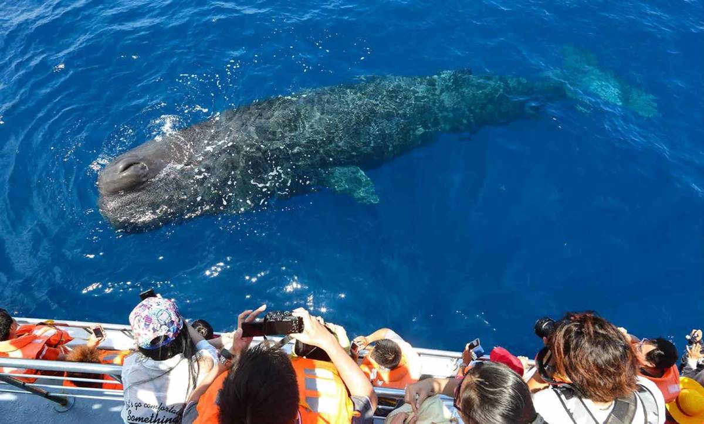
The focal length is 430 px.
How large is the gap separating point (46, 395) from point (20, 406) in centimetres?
70

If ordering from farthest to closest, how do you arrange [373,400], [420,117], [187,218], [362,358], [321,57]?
1. [321,57]
2. [420,117]
3. [187,218]
4. [362,358]
5. [373,400]

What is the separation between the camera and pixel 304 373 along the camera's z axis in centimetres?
350

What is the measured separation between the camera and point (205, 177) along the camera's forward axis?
9.15 m

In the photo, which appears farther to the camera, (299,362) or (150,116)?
(150,116)

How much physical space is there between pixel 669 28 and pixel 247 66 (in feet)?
46.6

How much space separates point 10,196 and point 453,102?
1091 cm

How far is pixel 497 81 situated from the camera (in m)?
12.4

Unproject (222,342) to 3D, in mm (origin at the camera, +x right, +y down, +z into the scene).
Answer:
(-1589, 1600, 5270)

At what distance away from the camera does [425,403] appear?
153 inches

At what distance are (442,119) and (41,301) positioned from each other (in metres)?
9.84

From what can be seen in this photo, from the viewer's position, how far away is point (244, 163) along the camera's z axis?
9.38 m

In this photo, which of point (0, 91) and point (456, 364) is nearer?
point (456, 364)

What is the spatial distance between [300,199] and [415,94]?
4200 millimetres

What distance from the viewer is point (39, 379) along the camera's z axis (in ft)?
17.7

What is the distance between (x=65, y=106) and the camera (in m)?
11.5

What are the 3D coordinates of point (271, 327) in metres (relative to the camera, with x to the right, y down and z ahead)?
(-0.71, 1.01, 3.77)

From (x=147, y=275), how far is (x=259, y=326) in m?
5.56

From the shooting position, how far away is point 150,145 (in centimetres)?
910

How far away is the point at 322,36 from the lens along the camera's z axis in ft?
45.4

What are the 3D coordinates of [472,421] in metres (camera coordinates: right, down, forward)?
(0.89, 1.55, 3.18)

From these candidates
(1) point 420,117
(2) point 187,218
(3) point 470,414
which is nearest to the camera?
(3) point 470,414

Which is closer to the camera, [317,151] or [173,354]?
[173,354]
